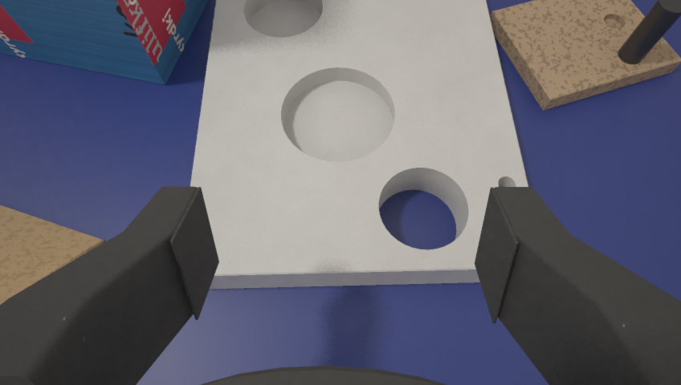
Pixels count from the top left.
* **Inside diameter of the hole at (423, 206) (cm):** 3.4
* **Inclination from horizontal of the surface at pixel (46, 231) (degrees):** 41
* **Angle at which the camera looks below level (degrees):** 65
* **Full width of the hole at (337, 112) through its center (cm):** 4.9
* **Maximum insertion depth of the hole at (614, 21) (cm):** 0.3
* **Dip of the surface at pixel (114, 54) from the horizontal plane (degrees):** 90
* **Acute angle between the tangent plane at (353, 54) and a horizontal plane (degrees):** 0
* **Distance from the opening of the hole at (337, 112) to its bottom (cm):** 0.9
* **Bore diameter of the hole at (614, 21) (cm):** 1.0
